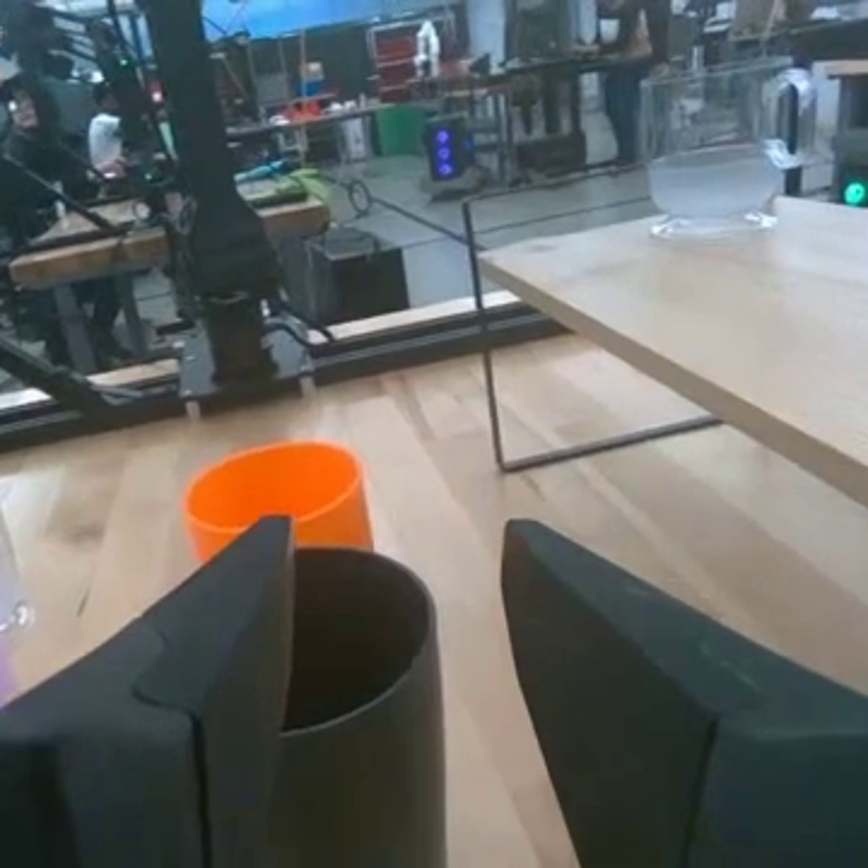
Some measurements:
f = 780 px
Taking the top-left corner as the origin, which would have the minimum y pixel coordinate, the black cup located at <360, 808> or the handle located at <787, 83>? the handle
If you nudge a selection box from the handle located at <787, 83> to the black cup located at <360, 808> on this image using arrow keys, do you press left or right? left
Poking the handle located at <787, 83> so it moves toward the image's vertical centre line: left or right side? right
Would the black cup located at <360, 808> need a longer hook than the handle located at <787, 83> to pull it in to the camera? no
